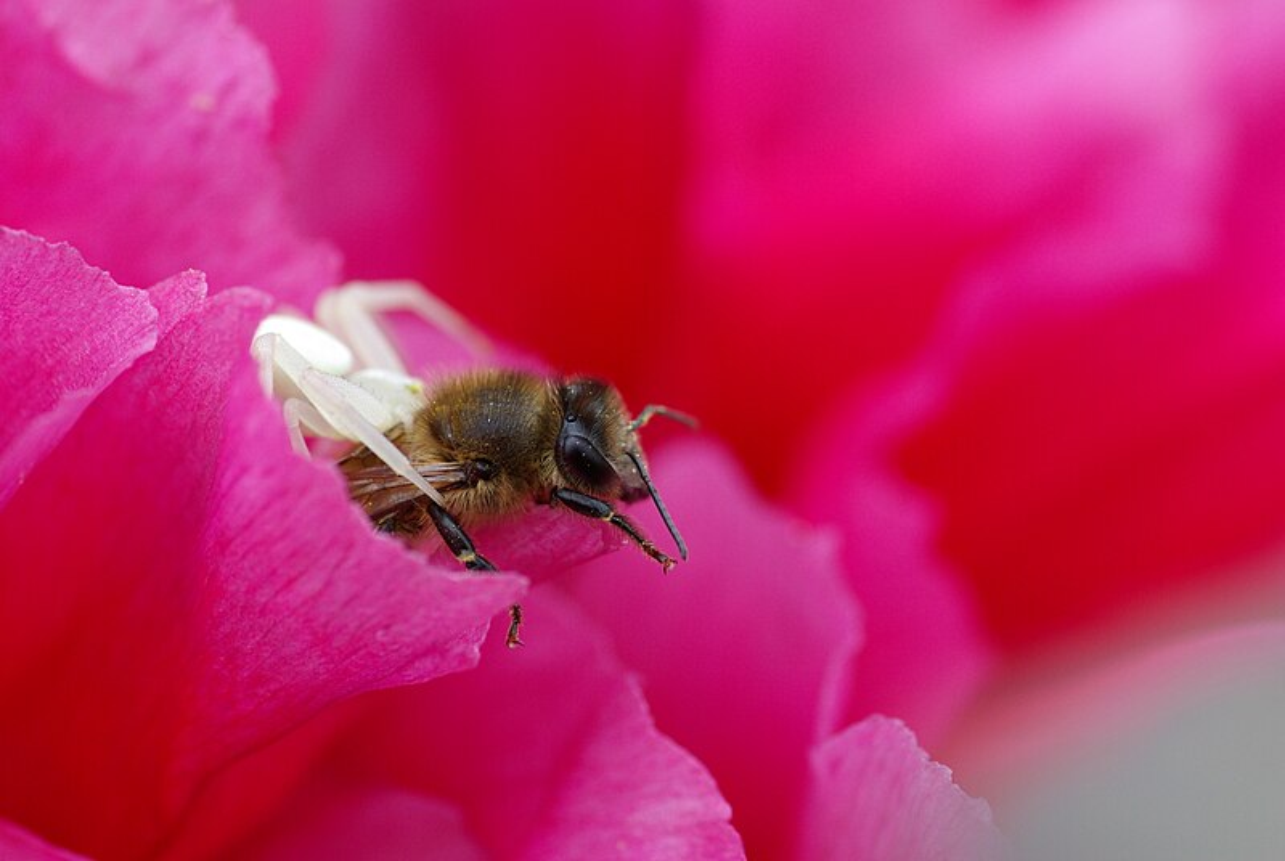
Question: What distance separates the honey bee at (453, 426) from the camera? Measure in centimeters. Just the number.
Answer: 7.8

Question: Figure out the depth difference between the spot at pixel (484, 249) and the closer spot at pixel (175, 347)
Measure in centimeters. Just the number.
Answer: 2.4

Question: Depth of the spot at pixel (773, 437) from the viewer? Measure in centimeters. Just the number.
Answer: 8.8

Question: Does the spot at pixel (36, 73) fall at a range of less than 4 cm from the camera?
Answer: Nope.

